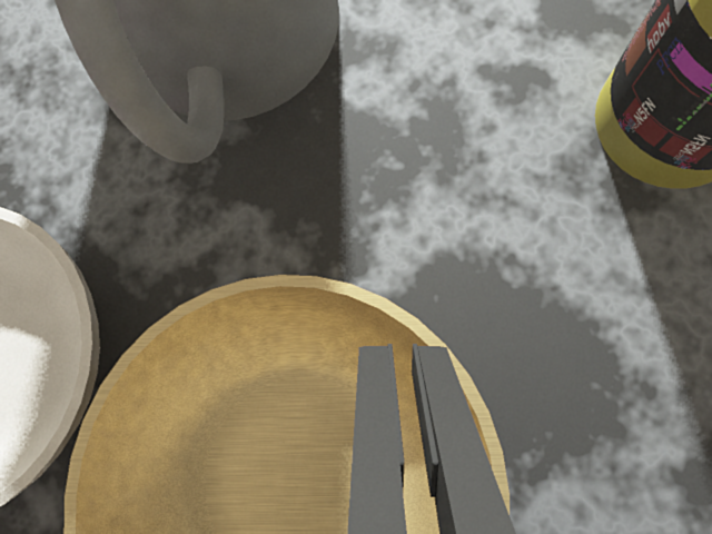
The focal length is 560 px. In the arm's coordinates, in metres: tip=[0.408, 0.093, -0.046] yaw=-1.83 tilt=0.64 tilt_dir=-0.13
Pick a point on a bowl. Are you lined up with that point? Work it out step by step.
Bowl: pixel (251, 416)
Where the gripper would land if lowered vertically: (403, 363)
Offset right in the picture ≈ -0.045 m
Offset up in the picture ≈ -0.014 m
Picture right, in the arm's axes = (cos(yaw), sin(yaw)) = (cos(-1.83), sin(-1.83)) = (-0.256, -0.967)
Picture up, in the arm's axes = (-sin(yaw), cos(yaw)) = (0.967, -0.256)
Move = offset right × picture right + offset up × picture up = -0.045 × (-0.256, -0.967) + (-0.014) × (0.967, -0.256) = (-0.002, 0.047) m
Target = tip + move = (0.408, 0.093) + (-0.002, 0.047) = (0.406, 0.140) m
Length of the move = √((-0.002)² + 0.047²) = 0.047 m
Lined up (within 0.02 m)? 0.047 ≥ 0.02, so no
